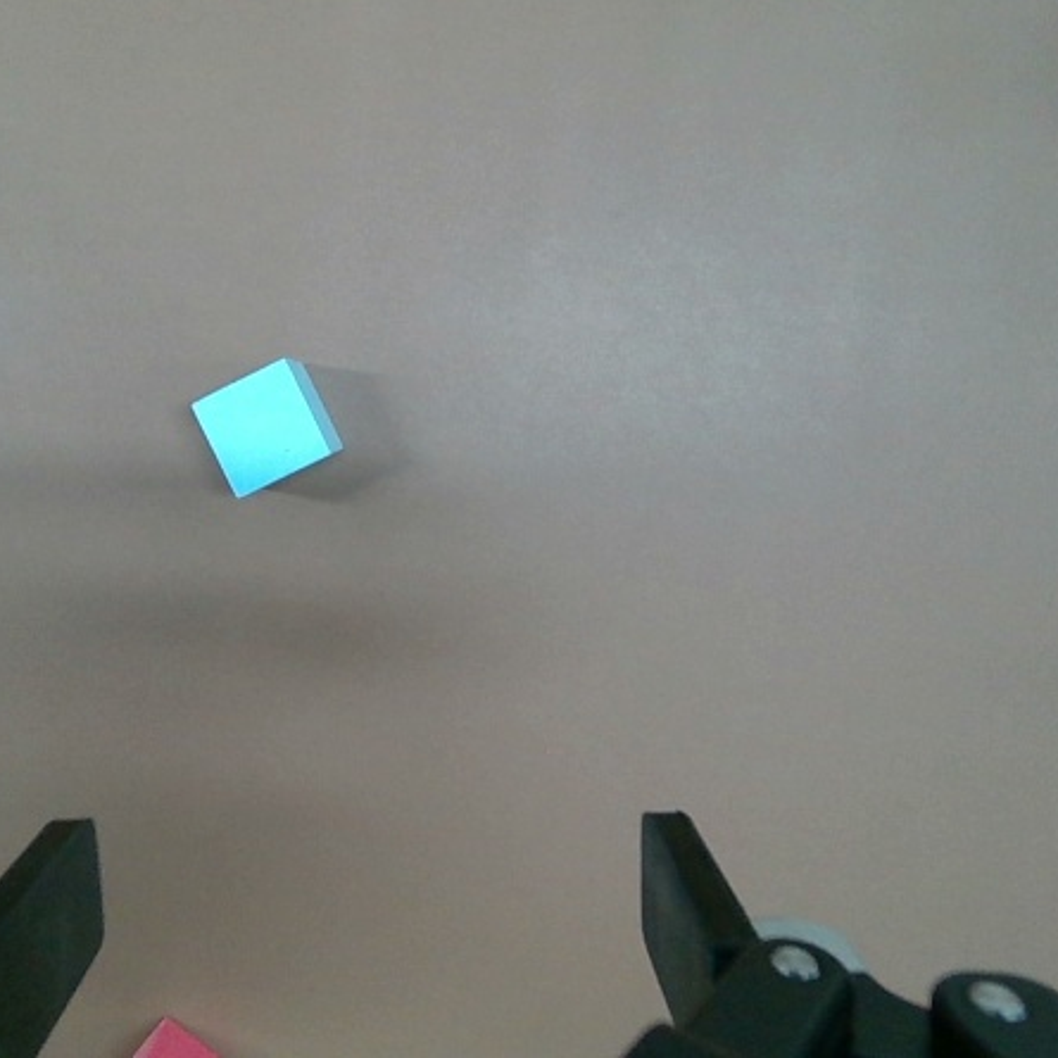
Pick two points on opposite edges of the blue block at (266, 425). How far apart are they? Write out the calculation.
Actual size: about 5.9 cm
Endpoints: (243, 379), (291, 475)
Size in the image = sqrt((291 - 243)^2 + (475 - 379)^2) = 107 px
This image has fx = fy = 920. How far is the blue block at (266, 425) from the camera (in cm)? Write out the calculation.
Distance = focal length * actual size / size in the image = 920 * 5.9 / 107 = 50.7 cm
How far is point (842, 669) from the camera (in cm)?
56.8
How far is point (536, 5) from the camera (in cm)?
53.9
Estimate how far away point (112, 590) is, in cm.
58.5
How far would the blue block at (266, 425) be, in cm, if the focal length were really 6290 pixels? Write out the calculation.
Distance = focal length * actual size / size in the image = 6290 * 5.9 / 107 = 346.8 cm
